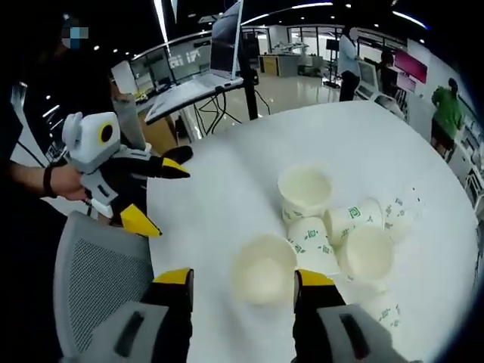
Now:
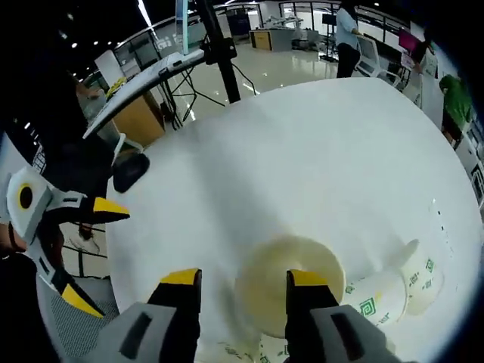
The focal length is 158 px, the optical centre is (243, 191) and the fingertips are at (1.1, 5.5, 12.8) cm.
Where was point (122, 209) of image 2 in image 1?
[185, 170]
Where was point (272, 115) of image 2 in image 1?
[287, 129]
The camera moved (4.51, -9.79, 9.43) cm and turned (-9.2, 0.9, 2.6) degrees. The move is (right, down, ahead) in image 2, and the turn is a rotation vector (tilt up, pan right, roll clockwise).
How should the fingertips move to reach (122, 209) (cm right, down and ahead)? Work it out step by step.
In image 1: (185, 170)
Lens distortion: too large to triangulate
Estimated depth ≈ 14.3 cm
Right of the camera ≈ -14.2 cm
Down from the camera ≈ 2.1 cm
From the fingertips = (right, down, depth) − fingertips = (-14.2, 2.1, 14.3) − (1.1, 5.5, 12.8) = (-15.3, -3.4, 1.5) cm
Between the fingers? no
